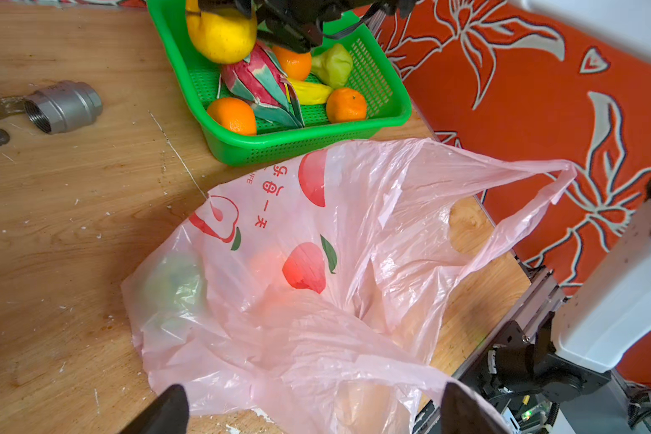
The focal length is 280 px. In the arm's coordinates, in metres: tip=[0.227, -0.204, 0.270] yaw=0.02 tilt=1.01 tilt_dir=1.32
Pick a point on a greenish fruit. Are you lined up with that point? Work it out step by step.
Greenish fruit: at (174, 282)
Where the gripper would land, going straight down: (216, 398)
Gap right in the image ≈ -0.059 m
Gap up in the image ≈ 0.085 m
Image right, in the arm's axes = (cos(yaw), sin(yaw)) = (cos(0.02), sin(0.02)) = (1.000, 0.020)
Image up, in the arm's axes = (-sin(yaw), cos(yaw)) = (-0.020, 1.000)
Move = gap right × image right + gap up × image up = -0.059 × (1.000, 0.020) + 0.085 × (-0.020, 1.000) = (-0.061, 0.084) m
Goal = tip + move = (0.227, -0.204) + (-0.061, 0.084) = (0.166, -0.120) m
Length of the move = √((-0.061)² + 0.084²) = 0.104 m
Lined up (within 0.02 m)? 0.104 ≥ 0.02, so no
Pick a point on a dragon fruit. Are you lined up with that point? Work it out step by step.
Dragon fruit: at (260, 82)
Where the gripper would land, going straight down: (216, 398)
Gap right in the image ≈ -0.005 m, after correcting for the viewing angle (in raw pixels, the point is right of the landing spot)
Gap up in the image ≈ 0.380 m
Image right, in the arm's axes = (cos(yaw), sin(yaw)) = (cos(0.02), sin(0.02)) = (1.000, 0.020)
Image up, in the arm's axes = (-sin(yaw), cos(yaw)) = (-0.020, 1.000)
Move = gap right × image right + gap up × image up = -0.005 × (1.000, 0.020) + 0.380 × (-0.020, 1.000) = (-0.013, 0.380) m
Goal = tip + move = (0.227, -0.204) + (-0.013, 0.380) = (0.214, 0.176) m
Length of the move = √((-0.013)² + 0.380²) = 0.380 m
Lined up (within 0.02 m)? 0.380 ≥ 0.02, so no
